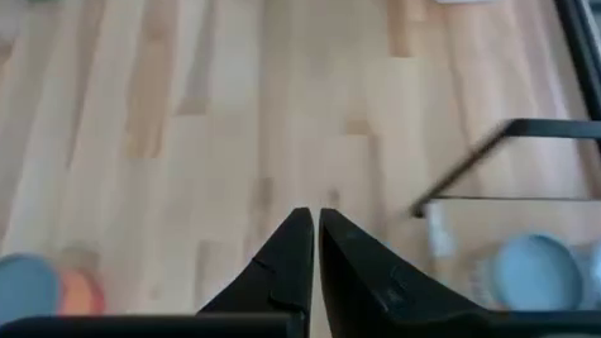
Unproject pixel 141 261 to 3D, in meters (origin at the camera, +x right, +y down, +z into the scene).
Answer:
(-0.142, 0.082, 0.365)

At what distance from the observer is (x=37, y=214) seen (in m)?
0.37

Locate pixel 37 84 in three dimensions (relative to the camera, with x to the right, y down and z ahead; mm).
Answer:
(-278, -90, 423)

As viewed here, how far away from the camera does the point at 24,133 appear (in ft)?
1.32

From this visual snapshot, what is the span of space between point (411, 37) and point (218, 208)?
0.29m

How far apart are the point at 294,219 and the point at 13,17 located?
51.3 centimetres

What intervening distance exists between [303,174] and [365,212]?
0.226 feet

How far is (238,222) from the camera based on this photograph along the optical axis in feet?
1.26

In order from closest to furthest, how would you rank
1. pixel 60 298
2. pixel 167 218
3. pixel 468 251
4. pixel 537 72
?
pixel 60 298, pixel 468 251, pixel 167 218, pixel 537 72

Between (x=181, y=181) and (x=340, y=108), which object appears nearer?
(x=181, y=181)

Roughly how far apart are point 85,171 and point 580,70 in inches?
20.98

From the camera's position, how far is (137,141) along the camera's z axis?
0.41 m

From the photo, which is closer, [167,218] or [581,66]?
[167,218]

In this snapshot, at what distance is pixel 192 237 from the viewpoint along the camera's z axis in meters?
0.38

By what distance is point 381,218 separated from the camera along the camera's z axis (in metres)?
0.39

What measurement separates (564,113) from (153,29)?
0.45 metres

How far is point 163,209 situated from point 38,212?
116 mm

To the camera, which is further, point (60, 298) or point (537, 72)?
point (537, 72)

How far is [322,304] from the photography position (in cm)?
36.5

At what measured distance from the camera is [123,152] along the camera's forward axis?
1.317 ft

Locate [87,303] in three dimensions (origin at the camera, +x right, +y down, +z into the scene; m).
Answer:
(-0.169, 0.106, 0.322)

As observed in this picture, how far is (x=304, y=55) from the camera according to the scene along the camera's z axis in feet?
1.50

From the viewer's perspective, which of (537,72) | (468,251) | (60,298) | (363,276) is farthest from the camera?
(537,72)
